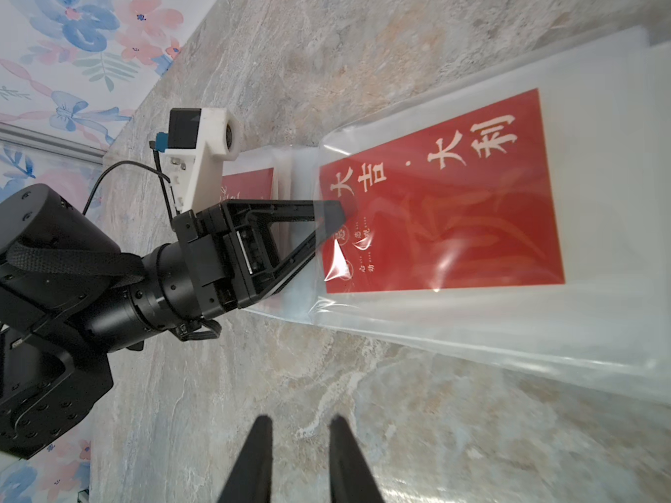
Expressed in the hand's own frame, the displacement to the red card near (x=447, y=201) is 8.5 cm to the right, 1.9 cm up and 13.0 cm forward.
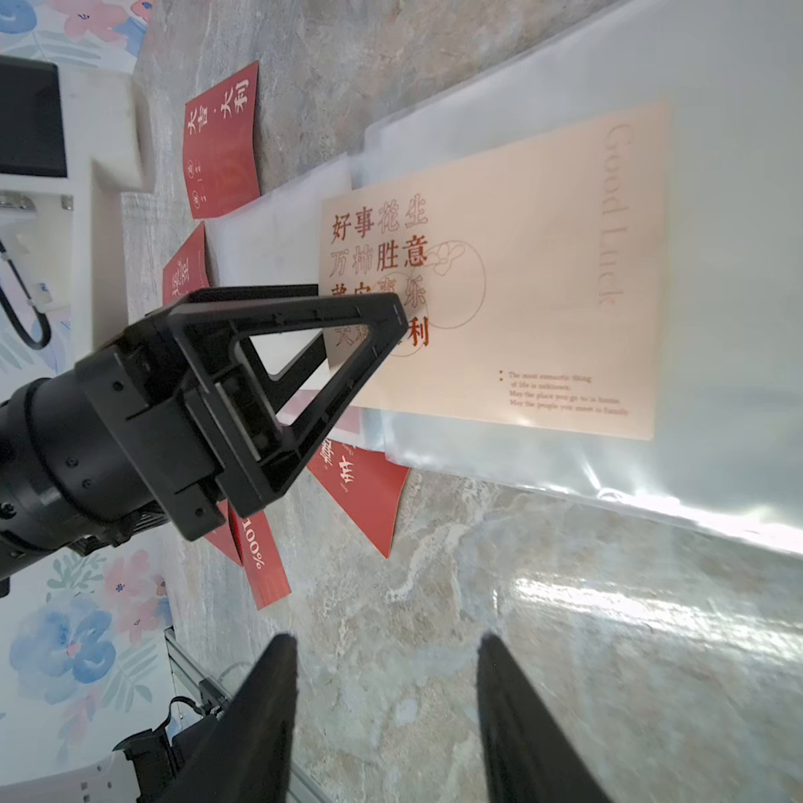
Expressed in the hand's own frame, the displacement to the cream card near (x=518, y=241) is 4.4 cm to the right, 6.3 cm up and 11.0 cm forward.
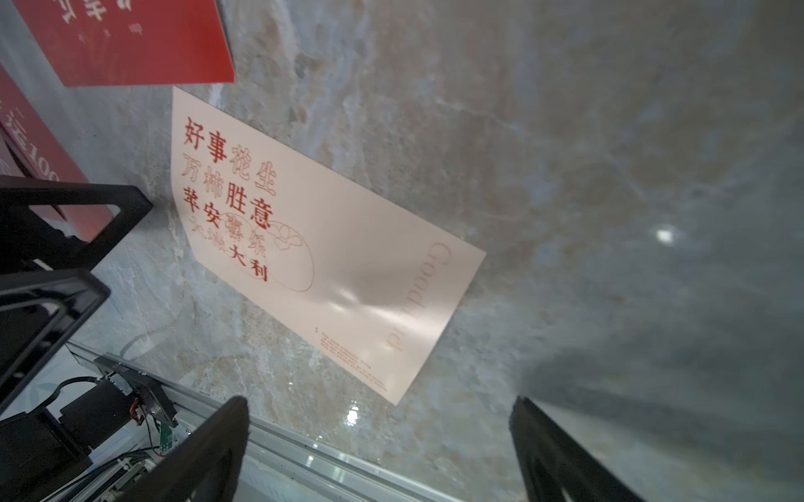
Expressed in the hand's own frame, the displacement to the cream card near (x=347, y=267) is 1.7 cm to the left, 2.9 cm up and 4.1 cm forward.
